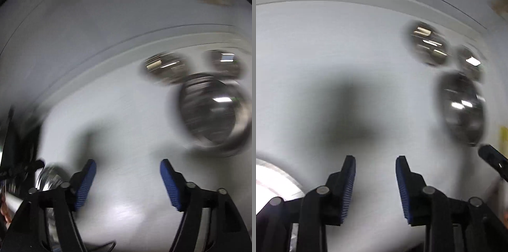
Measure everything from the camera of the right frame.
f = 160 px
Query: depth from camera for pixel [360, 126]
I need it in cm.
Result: 22.7 cm
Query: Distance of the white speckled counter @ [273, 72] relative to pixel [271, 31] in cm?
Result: 7.7 cm
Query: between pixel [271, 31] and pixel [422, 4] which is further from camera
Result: pixel [422, 4]
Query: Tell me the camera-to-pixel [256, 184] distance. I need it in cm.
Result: 14.6 cm
